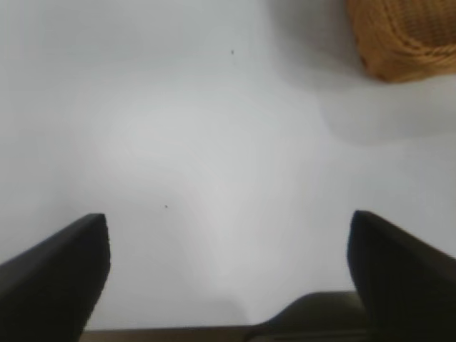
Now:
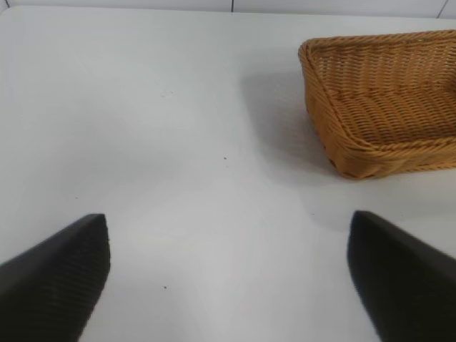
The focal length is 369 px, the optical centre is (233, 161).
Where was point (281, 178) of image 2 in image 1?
[300, 78]
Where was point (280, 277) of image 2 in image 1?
[291, 197]
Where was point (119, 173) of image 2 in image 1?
[106, 67]
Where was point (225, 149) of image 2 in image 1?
[233, 37]
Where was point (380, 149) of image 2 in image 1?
[432, 53]
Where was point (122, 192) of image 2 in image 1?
[111, 92]
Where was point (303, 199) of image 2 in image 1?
[323, 106]
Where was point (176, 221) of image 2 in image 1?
[176, 130]
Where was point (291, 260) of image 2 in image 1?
[304, 178]
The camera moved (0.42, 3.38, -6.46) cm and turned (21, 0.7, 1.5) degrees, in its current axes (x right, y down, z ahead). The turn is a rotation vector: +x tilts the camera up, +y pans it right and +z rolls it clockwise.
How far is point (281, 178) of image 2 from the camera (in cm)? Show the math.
In image 1: (300, 78)
Lens distortion: small
Without the rotation = (300, 78) rotated by (-21, -0.7, -1.5) degrees = (294, 213)
Parallax in y = 213 - 178 = 35 px
Pixels from centre = 213 - 161 = 52 px
Depth = (focal length * move down - pixels from centre * move ahead) / parallax = (369 * 3.38 - 52 * (-6.46)) / 35 = (1247.22 - (-335.92)) / 35 = 1583.14 / 35 = 45.2 cm
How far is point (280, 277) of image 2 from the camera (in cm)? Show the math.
In image 1: (291, 197)
Lens distortion: small
Without the rotation = (291, 197) rotated by (-21, -0.7, -1.5) degrees = (295, 344)
Parallax in y = 344 - 277 = 67 px
Pixels from centre = 344 - 161 = 183 px
Depth = (focal length * move down - pixels from centre * move ahead) / parallax = (369 * 3.38 - 183 * (-6.46)) / 67 = (1247.22 - (-1182.18)) / 67 = 2429.4 / 67 = 36.3 cm
